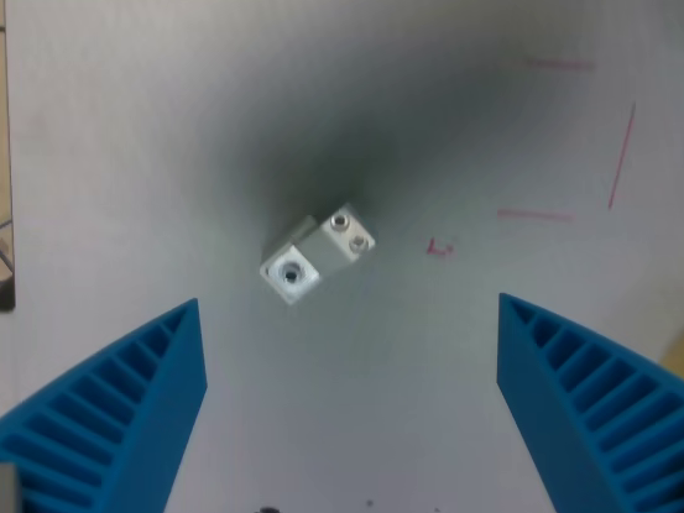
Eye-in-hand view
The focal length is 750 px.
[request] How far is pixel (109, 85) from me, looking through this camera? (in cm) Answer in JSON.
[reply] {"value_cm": 32.2}
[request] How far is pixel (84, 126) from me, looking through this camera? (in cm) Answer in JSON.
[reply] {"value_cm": 32.8}
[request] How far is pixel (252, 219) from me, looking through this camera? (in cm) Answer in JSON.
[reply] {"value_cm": 34.4}
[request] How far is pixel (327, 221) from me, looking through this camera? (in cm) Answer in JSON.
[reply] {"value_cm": 31.2}
